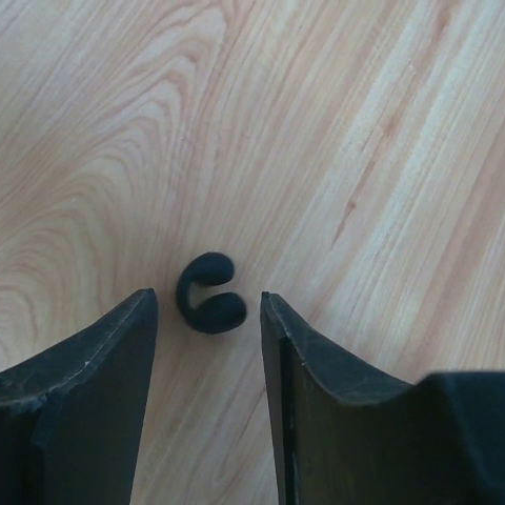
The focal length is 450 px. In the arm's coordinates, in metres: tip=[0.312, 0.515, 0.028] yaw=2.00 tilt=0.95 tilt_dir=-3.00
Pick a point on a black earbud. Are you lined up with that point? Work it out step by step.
Black earbud: pixel (219, 315)
Going straight down, the gripper lands at: (201, 302)
Error right in the image: about 0.006 m
Error up in the image: about -0.004 m
Image right, in the arm's axes = (cos(yaw), sin(yaw)) = (cos(2.00), sin(2.00)) = (-0.416, 0.909)
Image up, in the arm's axes = (-sin(yaw), cos(yaw)) = (-0.909, -0.416)
Move = error right * image right + error up * image up = 0.006 * (-0.416, 0.909) + (-0.004) * (-0.909, -0.416) = (0.001, 0.007) m
New position = tip + move = (0.312, 0.515) + (0.001, 0.007) = (0.313, 0.522) m
Distance to move = sqrt(0.001^2 + 0.007^2) = 0.007 m
Lined up (within 0.02 m)? 0.007 < 0.02, so yes
